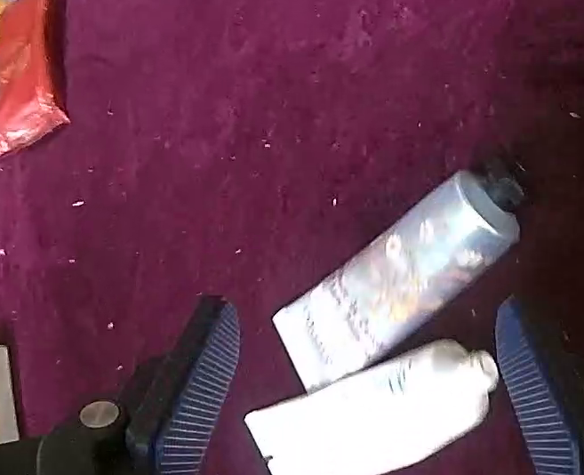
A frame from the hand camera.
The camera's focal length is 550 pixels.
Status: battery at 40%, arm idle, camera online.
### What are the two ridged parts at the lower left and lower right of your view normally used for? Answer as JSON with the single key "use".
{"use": "gripping objects"}

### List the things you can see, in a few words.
Two tubes, shiny red item, purple cloth, gripper fingers

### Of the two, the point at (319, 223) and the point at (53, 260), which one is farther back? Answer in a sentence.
In this photo, of the point at (319, 223) and the point at (53, 260), the more distant one is the point at (53, 260).

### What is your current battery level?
My battery level is 40%.

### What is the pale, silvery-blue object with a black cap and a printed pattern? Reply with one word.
Tube

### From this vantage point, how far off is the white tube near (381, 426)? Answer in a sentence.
In this image, the depth of the white tube near (381, 426) is roughly 15.5cm.

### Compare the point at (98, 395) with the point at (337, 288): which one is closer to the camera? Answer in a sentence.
For the point at (98, 395) versus the point at (337, 288), closer to the camera is the point at (337, 288).

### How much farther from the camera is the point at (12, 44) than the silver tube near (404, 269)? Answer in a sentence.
Relative to the camera, the point at (12, 44) is deeper than the silver tube near (404, 269) by 24.2cm.

